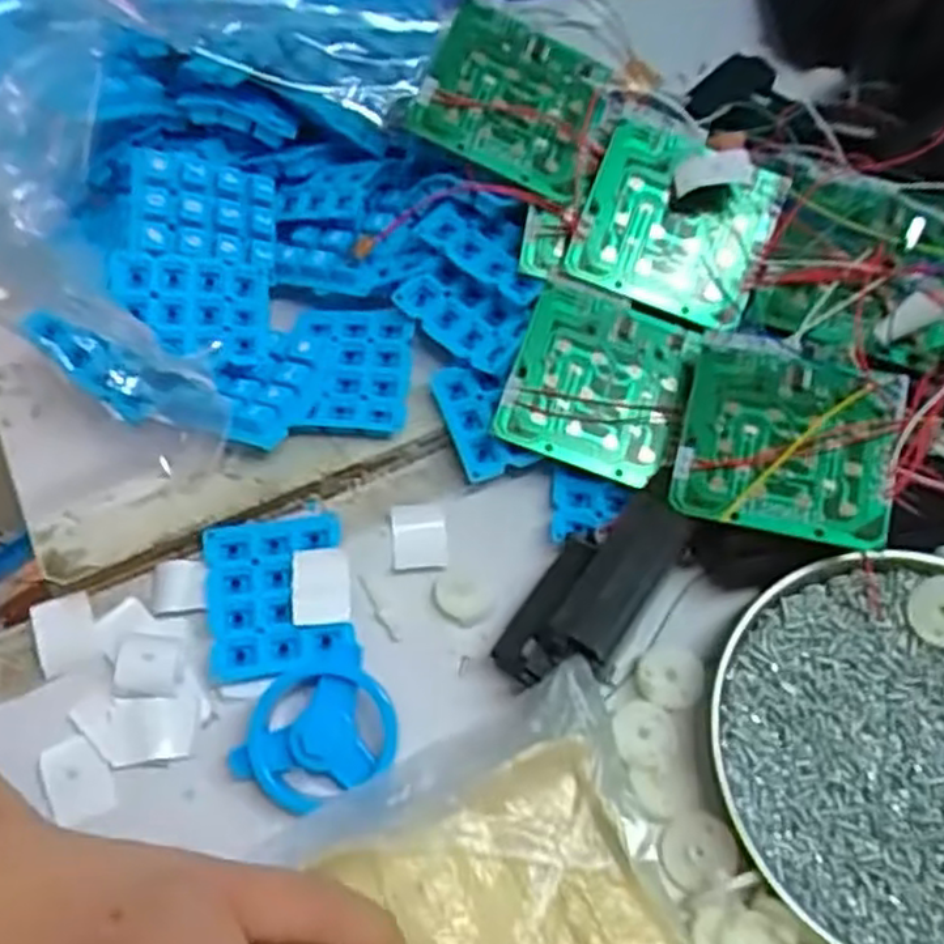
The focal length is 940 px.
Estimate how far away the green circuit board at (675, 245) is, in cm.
37.1
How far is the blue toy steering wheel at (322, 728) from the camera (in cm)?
31.0
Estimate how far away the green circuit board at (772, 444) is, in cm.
33.2
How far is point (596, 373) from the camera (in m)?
0.360
